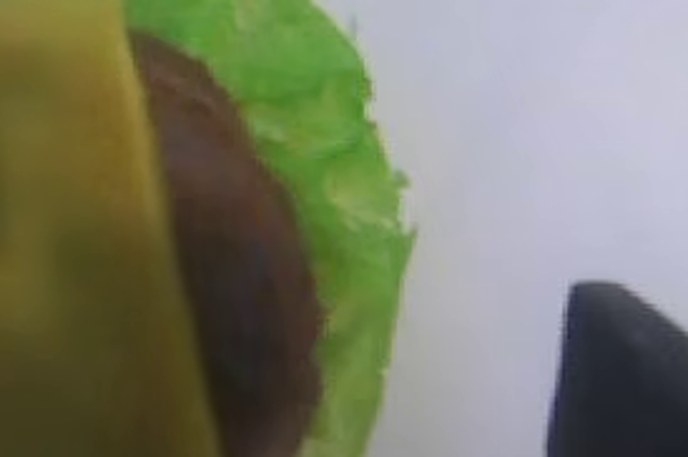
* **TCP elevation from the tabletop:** 2.7 in
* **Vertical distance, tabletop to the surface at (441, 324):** 0.0 in
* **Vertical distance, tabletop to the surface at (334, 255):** 1.0 in
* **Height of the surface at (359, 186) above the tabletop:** 0.9 in
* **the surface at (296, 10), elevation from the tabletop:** 0.9 in
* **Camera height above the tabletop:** 7.4 in
